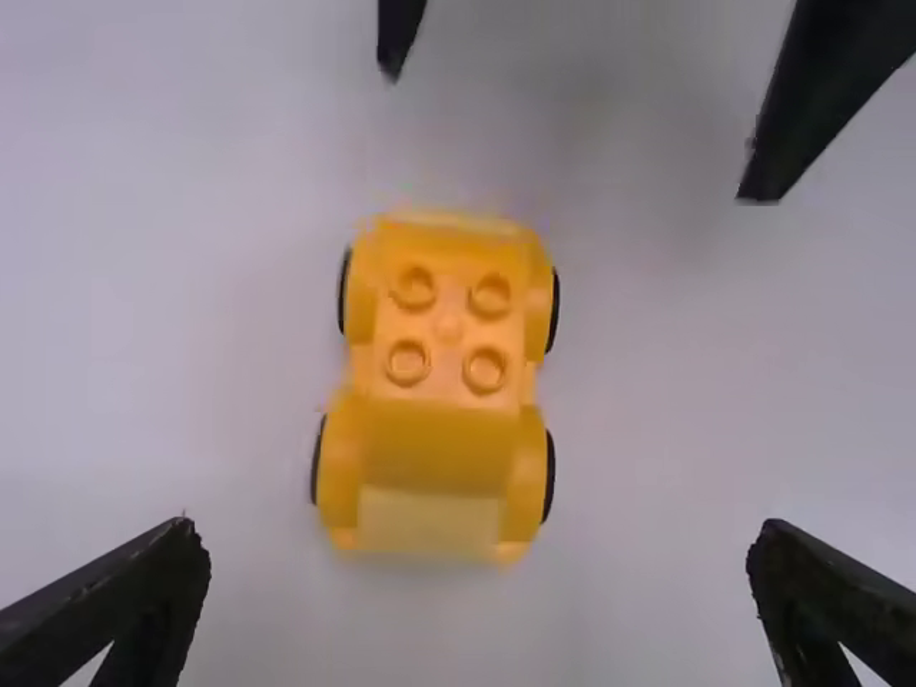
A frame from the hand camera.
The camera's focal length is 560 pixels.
Operator: Is the upright car seen at (445, 408) within a radius of 24mm around the gripper fingertips?
A. No
B. Yes
Robot: A.
